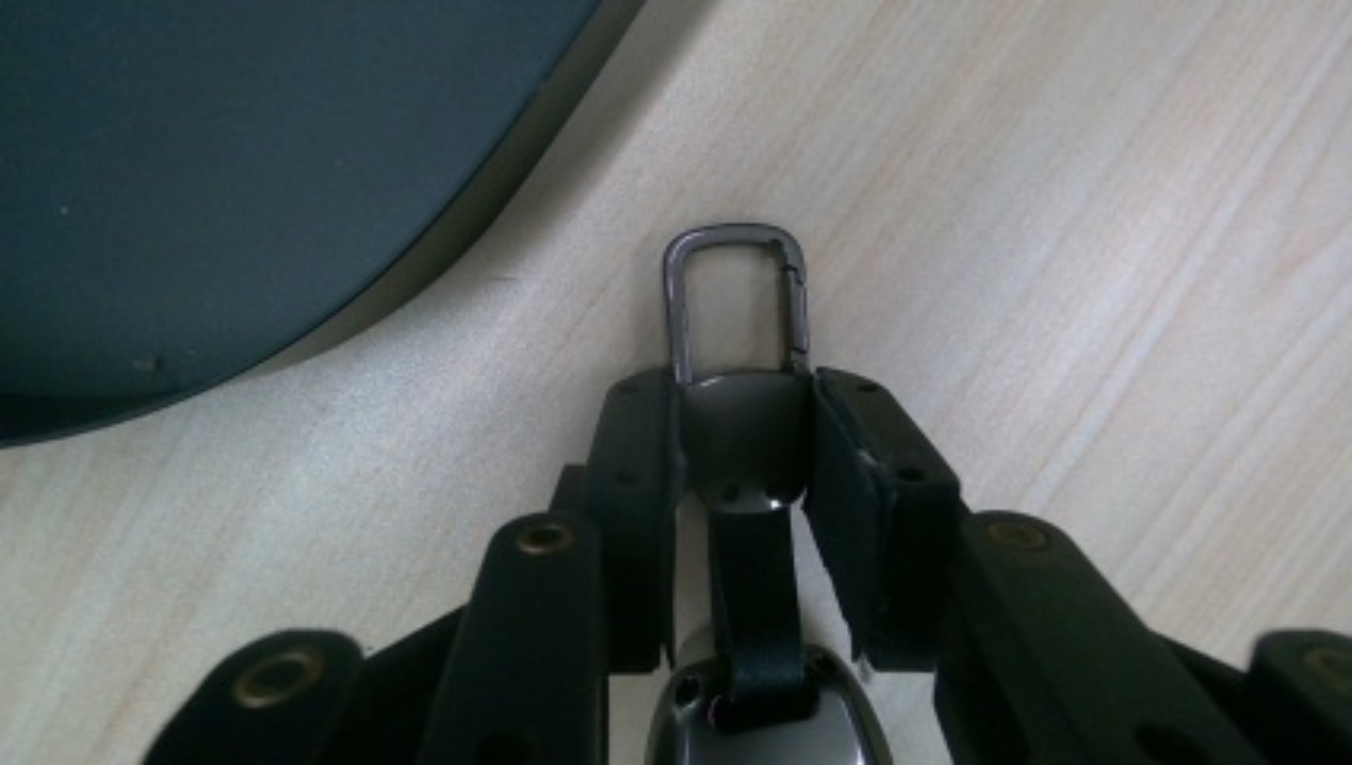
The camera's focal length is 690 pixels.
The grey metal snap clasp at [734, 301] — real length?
0.043m
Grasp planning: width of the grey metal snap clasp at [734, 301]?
0.021m
